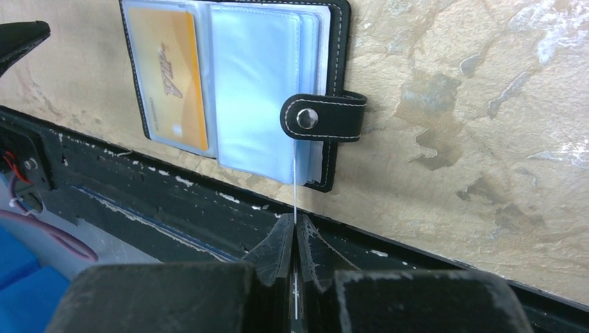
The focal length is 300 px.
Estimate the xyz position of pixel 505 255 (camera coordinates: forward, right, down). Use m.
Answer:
(0.154, 0.106, 0.044)

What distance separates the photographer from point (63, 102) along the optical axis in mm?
282

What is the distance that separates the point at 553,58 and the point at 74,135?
36.9cm

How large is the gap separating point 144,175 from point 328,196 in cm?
17.3

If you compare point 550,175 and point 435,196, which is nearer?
point 550,175

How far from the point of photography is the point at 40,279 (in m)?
0.463

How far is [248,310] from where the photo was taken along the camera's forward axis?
34mm

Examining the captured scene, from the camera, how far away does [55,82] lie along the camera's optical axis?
273mm

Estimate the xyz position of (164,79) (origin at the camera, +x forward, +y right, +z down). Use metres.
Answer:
(0.196, -0.089, -0.060)

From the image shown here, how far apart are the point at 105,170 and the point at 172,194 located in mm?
89

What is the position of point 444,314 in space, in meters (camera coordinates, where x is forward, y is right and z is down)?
(0.030, 0.015, 0.014)

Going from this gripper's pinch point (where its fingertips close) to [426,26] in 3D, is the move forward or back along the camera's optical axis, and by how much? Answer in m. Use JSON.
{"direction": "back", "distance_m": 0.021}

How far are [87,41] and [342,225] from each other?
237mm

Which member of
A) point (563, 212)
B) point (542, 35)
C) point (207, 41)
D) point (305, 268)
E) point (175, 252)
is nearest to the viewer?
point (305, 268)

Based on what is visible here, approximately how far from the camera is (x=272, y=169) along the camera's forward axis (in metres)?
0.189

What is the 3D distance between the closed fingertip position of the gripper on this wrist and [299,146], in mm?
48

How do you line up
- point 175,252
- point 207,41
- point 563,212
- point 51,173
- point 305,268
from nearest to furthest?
point 305,268 < point 563,212 < point 207,41 < point 175,252 < point 51,173

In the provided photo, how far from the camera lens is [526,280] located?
0.507 feet

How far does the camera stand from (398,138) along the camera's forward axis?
154 mm

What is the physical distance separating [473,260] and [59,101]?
0.365 meters

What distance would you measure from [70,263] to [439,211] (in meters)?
0.509

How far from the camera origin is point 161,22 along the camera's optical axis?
0.178 meters

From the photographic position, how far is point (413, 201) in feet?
0.540

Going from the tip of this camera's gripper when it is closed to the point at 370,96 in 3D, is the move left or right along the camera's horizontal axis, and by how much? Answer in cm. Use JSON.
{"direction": "right", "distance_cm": 3.7}

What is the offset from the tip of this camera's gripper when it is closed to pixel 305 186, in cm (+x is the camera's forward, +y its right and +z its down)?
(4.3, 0.5, -1.6)

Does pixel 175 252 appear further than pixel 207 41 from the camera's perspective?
Yes

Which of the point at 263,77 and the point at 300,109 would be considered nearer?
the point at 300,109
